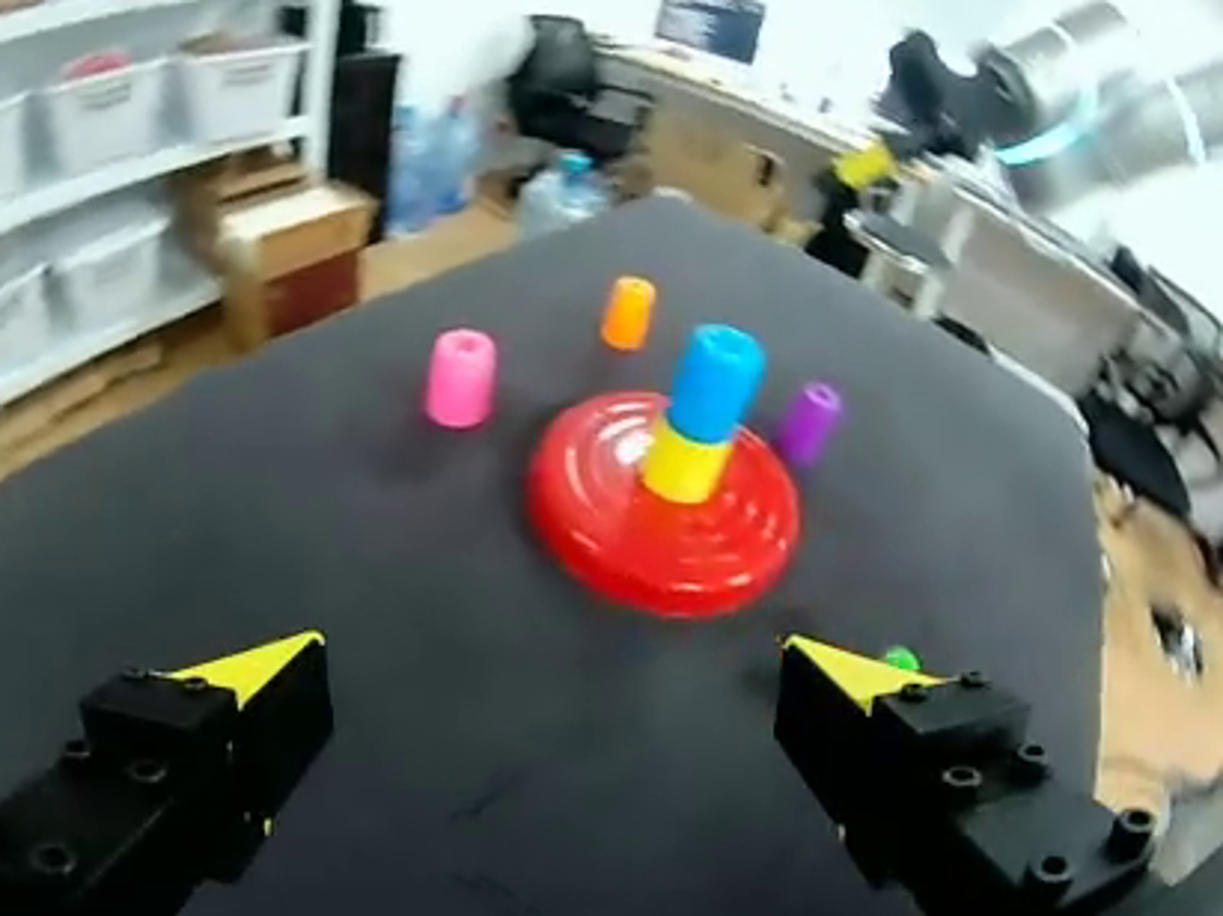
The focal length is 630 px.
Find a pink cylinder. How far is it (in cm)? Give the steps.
Pixel: (462, 364)
Endpoints: (455, 428), (467, 330)
Apparent span = sqrt((467 - 455)**2 + (428 - 330)**2) = 99 px
Physical span ~ 6.6 cm
Distance from the camera = focal length * physical span / apparent span = 630 * 6.6 / 99 = 42.0 cm
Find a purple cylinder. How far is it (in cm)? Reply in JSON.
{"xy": [813, 414], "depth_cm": 44.4}
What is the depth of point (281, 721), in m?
0.089
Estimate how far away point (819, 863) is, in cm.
22.5
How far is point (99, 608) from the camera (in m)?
0.247
